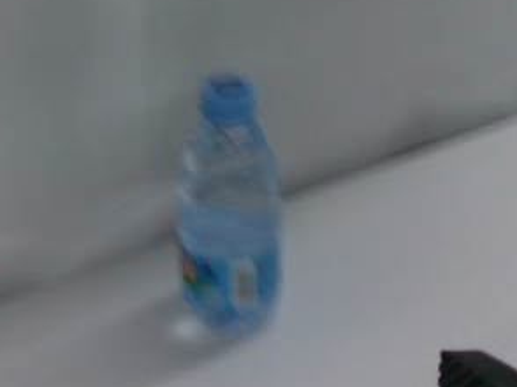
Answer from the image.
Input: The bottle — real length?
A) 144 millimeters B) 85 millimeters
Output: A
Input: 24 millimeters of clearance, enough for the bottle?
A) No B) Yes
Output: A
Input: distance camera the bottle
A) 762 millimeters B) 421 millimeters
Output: B
